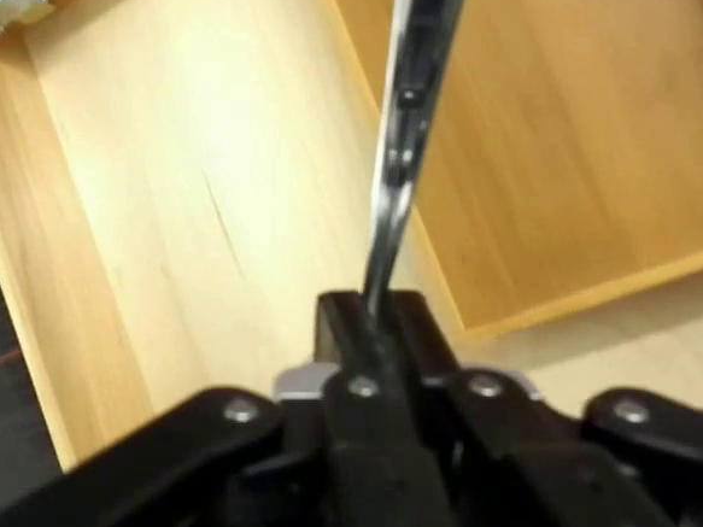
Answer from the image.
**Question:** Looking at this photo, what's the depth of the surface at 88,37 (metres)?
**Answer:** 0.51

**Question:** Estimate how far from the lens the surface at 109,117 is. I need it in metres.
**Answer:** 0.51

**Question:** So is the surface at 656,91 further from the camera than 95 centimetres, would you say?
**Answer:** Nope

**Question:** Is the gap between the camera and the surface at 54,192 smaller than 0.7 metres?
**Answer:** Yep

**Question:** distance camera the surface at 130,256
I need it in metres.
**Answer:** 0.51

